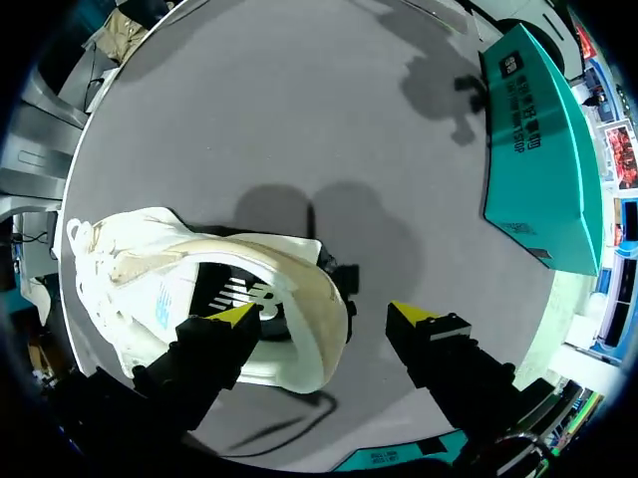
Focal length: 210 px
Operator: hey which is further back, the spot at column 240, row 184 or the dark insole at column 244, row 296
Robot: spot at column 240, row 184
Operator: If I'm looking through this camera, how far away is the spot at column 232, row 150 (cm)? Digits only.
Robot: 17.8
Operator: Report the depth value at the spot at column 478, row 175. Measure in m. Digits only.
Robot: 0.208
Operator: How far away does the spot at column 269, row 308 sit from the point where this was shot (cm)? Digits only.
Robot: 14.3
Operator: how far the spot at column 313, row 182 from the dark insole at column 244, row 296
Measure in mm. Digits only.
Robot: 112
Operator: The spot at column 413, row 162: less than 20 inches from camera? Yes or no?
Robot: yes
